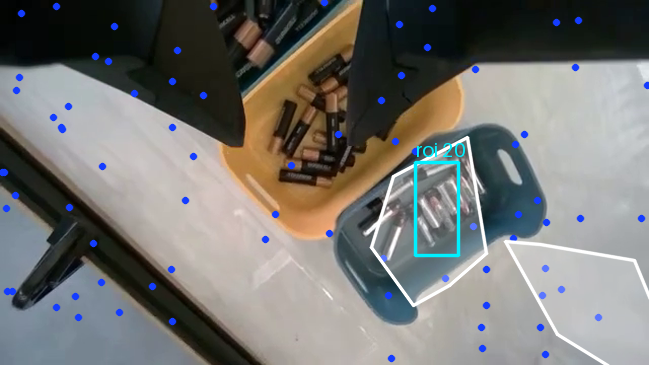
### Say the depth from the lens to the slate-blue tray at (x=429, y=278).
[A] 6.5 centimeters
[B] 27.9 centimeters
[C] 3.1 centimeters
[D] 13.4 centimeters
B

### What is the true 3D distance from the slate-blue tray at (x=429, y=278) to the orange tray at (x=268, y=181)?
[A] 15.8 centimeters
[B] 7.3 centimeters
A

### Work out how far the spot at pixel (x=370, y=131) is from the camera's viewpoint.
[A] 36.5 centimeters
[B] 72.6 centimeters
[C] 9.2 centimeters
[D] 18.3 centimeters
C

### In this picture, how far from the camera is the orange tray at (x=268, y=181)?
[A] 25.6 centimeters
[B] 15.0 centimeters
A

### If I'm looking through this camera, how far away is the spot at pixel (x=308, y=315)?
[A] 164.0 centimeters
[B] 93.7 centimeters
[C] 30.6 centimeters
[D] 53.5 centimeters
C

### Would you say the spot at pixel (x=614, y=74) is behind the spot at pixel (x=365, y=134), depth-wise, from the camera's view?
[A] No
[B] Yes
B

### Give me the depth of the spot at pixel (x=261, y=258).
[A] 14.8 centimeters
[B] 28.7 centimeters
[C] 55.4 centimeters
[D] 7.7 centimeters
B

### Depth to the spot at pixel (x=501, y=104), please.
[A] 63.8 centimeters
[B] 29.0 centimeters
B

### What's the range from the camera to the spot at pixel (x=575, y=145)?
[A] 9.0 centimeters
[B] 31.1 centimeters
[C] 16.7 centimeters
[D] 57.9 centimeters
B

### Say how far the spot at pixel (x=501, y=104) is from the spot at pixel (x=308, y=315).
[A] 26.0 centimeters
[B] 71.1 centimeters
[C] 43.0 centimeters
A

